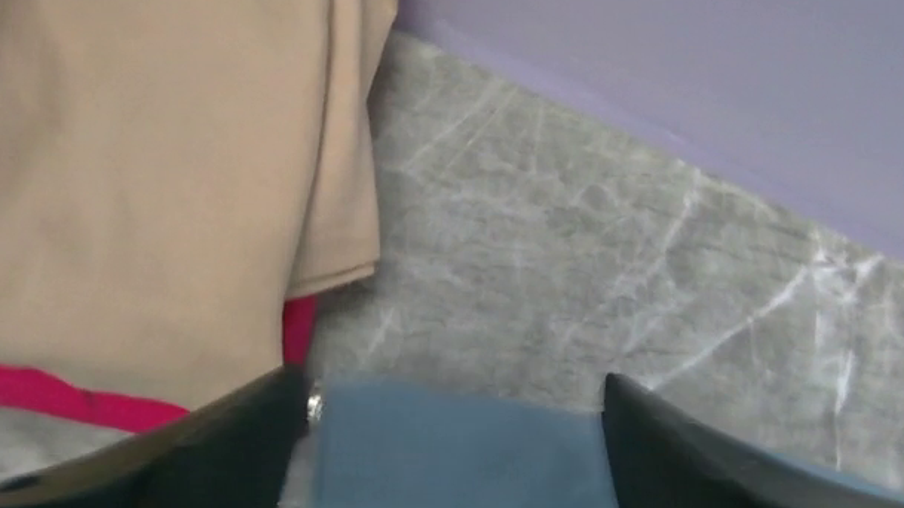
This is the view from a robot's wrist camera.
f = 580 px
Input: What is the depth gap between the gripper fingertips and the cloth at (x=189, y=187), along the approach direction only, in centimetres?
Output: 5.7
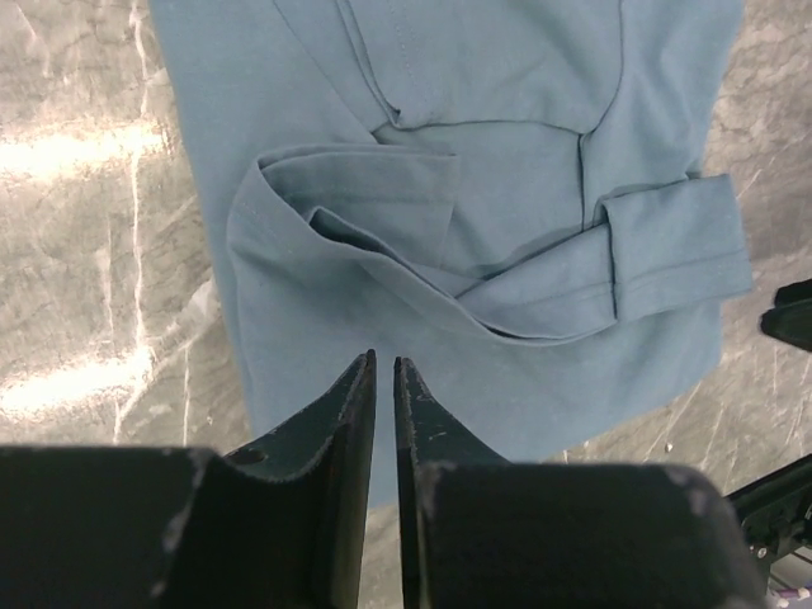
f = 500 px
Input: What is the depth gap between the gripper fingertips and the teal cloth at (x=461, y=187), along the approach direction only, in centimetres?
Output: 13.0
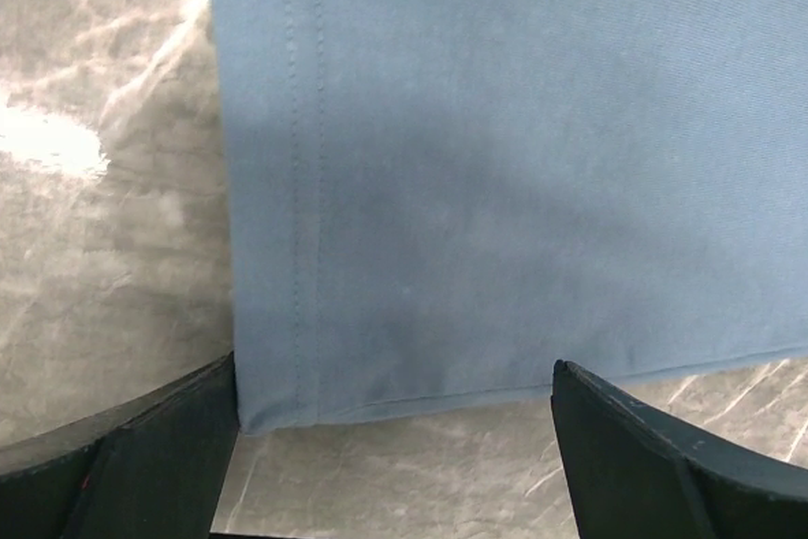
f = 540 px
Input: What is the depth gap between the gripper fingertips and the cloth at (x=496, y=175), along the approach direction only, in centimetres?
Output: 4.1
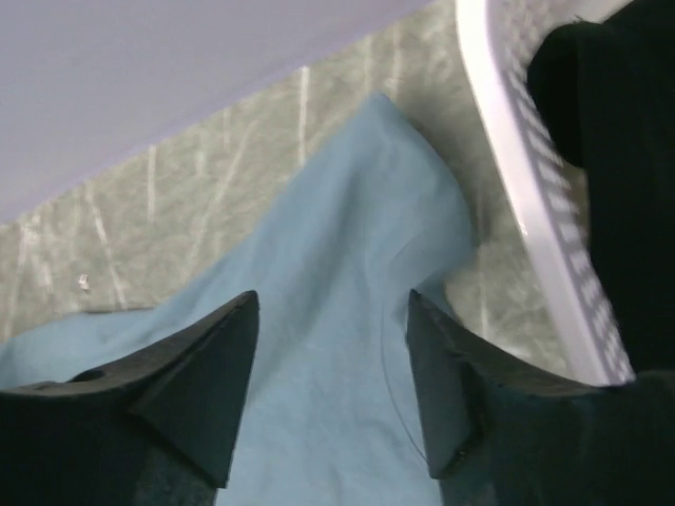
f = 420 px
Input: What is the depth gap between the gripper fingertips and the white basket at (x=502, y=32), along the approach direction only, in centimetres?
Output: 6.7
